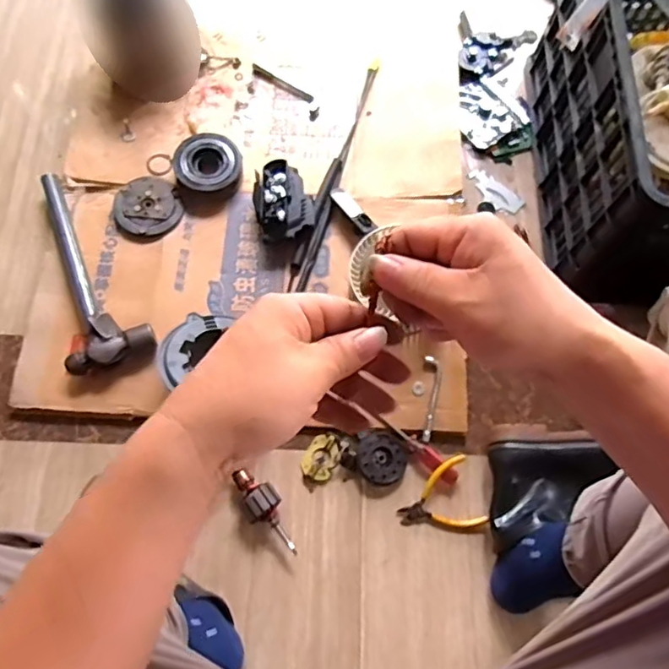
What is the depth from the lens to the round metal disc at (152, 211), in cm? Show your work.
Opposite edges: (112, 208), (183, 208)
True span across the line of sight: about 11.2 cm
Span in pixels = 183 - 112 = 71 px
Focal length: about 580 px
Depth = focal length * true span / span in pixels = 580 * 11.2 / 71 = 91.5 cm
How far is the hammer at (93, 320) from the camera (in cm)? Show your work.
Opposite edges: (52, 173), (78, 375)
True span across the line of sight: about 29.6 cm
Span in pixels = sqrt((78 - 52)^2 + (375 - 173)^2) = 204 px
Depth = focal length * true span / span in pixels = 580 * 29.6 / 204 = 84.2 cm
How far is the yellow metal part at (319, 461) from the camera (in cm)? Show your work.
Opposite edges: (335, 434), (307, 482)
True span across the line of sight: about 7.5 cm
Span in pixels = sqrt((335 - 307)^2 + (482 - 434)^2) = 56 px
Depth = focal length * true span / span in pixels = 580 * 7.5 / 56 = 77.7 cm
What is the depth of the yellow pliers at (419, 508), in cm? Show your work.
Opposite edges: (397, 515), (487, 515)
True span across the line of sight: about 11.9 cm
Span in pixels = 487 - 397 = 90 px
Depth = focal length * true span / span in pixels = 580 * 11.9 / 90 = 76.7 cm
